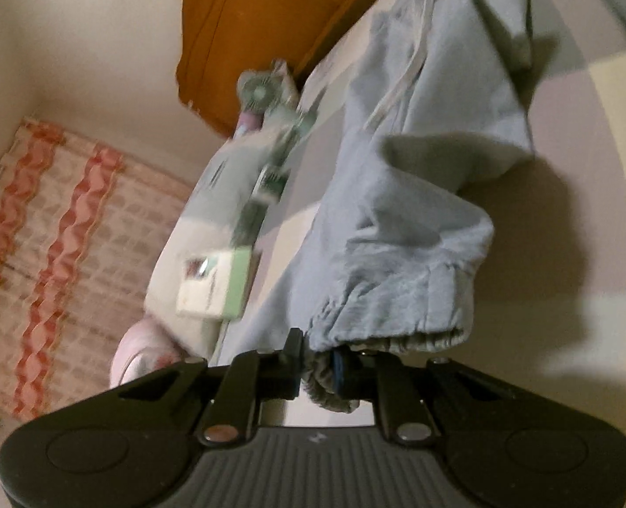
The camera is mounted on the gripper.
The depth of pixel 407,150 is 16.9 cm.
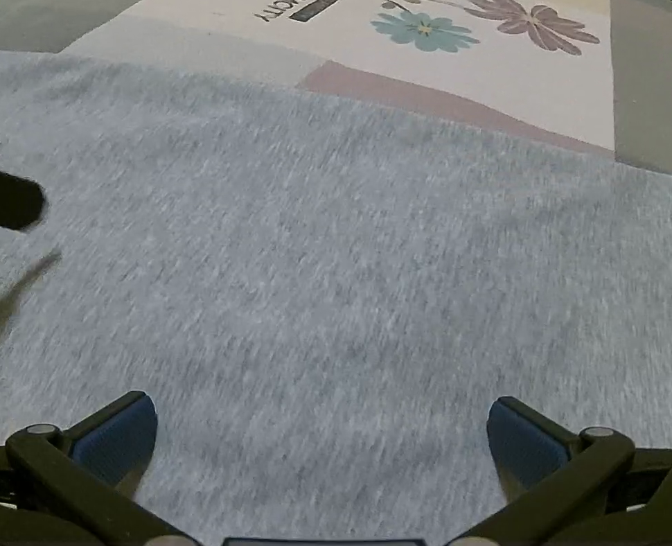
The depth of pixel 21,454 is 7.5 cm.
